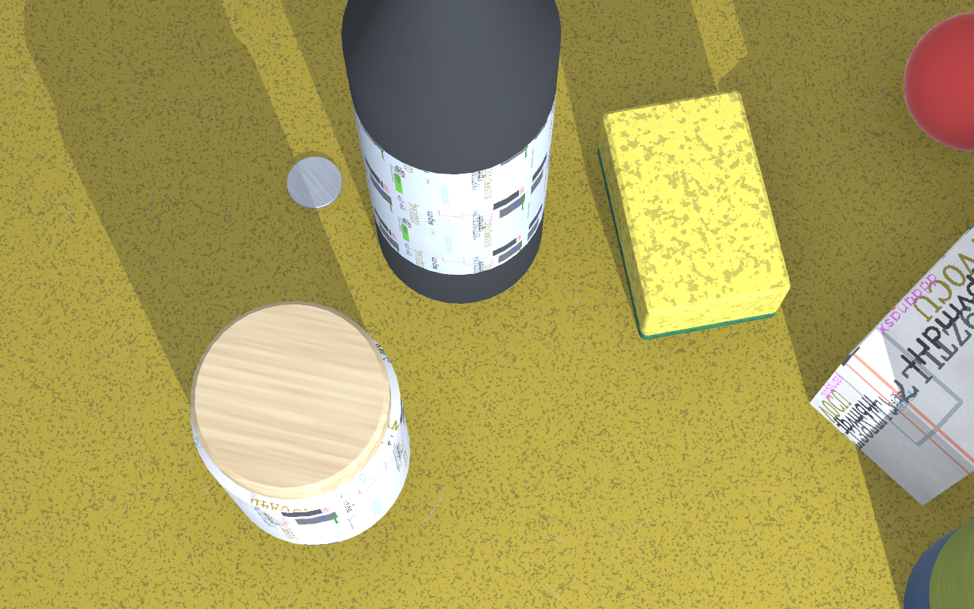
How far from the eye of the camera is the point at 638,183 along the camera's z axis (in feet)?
2.200

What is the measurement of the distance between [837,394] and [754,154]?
0.368 ft

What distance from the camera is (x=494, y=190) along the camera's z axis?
1.887 ft

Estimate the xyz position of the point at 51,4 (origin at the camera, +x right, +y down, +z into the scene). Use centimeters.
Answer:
(-21.1, -14.5, 74.2)

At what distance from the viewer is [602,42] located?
2.414ft

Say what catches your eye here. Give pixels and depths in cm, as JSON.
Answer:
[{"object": "jar", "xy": [301, 422], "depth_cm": 57.0}]

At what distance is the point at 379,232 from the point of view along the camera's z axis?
673mm

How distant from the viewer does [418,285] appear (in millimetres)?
685

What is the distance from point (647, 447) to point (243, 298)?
0.193 metres

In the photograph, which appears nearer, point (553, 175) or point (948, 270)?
point (948, 270)

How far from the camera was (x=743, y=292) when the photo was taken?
655mm

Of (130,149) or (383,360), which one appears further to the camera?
(130,149)

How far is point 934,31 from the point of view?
68.8 centimetres

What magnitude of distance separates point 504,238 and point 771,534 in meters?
0.174

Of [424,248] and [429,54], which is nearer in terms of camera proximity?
[429,54]

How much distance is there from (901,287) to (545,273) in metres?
0.162

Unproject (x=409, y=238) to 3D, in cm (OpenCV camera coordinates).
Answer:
(-3.2, -2.7, 63.1)

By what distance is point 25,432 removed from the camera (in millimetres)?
677
